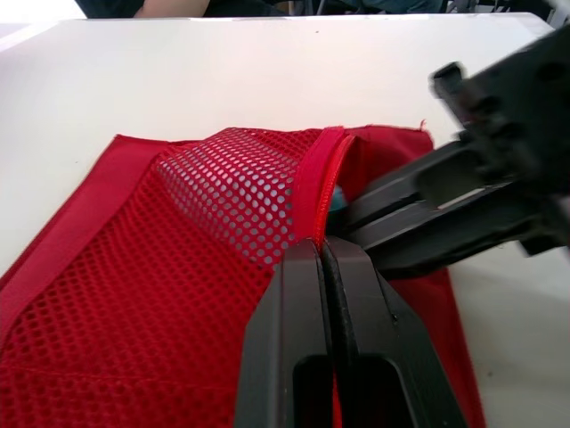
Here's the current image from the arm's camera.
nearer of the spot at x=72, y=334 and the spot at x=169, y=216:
the spot at x=72, y=334
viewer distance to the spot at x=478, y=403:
106 millimetres
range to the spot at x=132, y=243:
154 millimetres
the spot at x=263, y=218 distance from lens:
135 millimetres
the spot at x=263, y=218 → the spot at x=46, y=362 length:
91 millimetres
